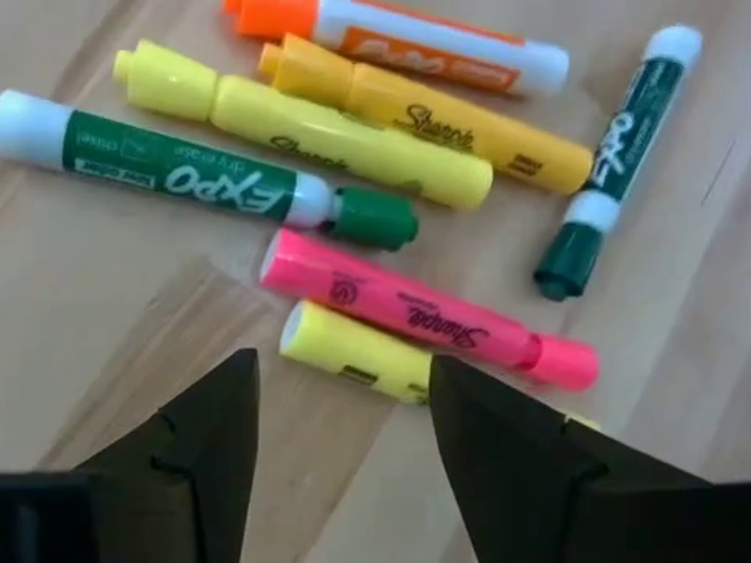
**Compared with the spot now at the image centre, does the green Expo marker at (176, 164) slip out of the picture earlier or later when the camera turns left?**
later

**With pixel x growing to the right, is the x of the pink marker at (427, 319) minus the x of the green Expo marker at (176, 164) negative or positive?**
positive

**If pixel rows were numbered from the bottom of the photo upward, which of the green Expo marker at (176, 164) or the yellow marker at (351, 351) would sit on a higher-numbered row?**
the green Expo marker

